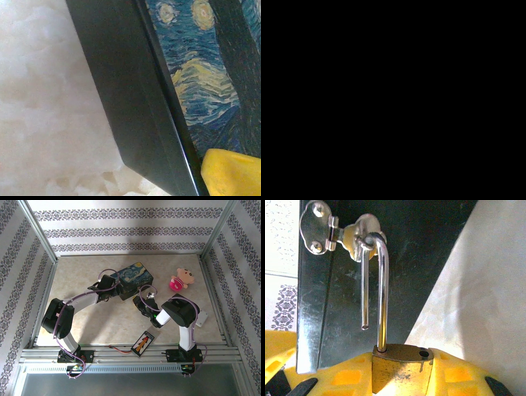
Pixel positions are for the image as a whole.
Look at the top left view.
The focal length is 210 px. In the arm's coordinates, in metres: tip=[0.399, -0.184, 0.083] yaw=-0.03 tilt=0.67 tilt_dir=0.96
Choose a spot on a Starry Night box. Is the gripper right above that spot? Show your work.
Starry Night box: pixel (210, 46)
Spot straight below the gripper: (63, 135)
Offset right in the image ≈ 0.047 m
Offset up in the image ≈ 0.051 m
Image right, in the arm's axes = (cos(yaw), sin(yaw)) = (cos(-0.03), sin(-0.03)) = (1.000, -0.030)
Image up, in the arm's axes = (-sin(yaw), cos(yaw)) = (0.030, 1.000)
Move = offset right * image right + offset up * image up = 0.047 * (1.000, -0.030) + 0.051 * (0.030, 1.000) = (0.049, 0.050) m
Target = tip + move = (0.399, -0.184) + (0.049, 0.050) = (0.448, -0.134) m
Length of the move = sqrt(0.049^2 + 0.050^2) = 0.070 m
Lined up (within 0.02 m)? 0.070 >= 0.02, so no
